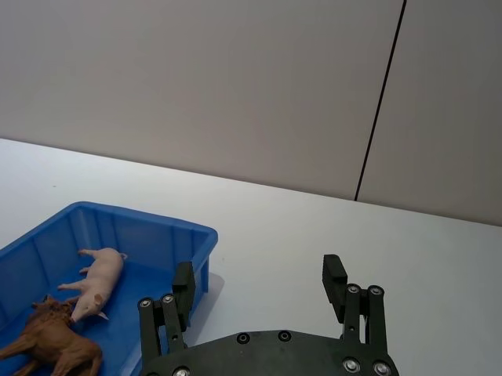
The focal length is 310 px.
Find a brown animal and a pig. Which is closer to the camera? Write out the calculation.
Brown animal: pixel (52, 340), depth: about 24.6 cm
Pig: pixel (97, 281), depth: about 31.0 cm
Depths: 24.6 < 31.0
Closer to the camera: brown animal
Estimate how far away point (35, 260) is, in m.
0.30
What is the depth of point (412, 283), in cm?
37.3
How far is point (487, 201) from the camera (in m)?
0.49
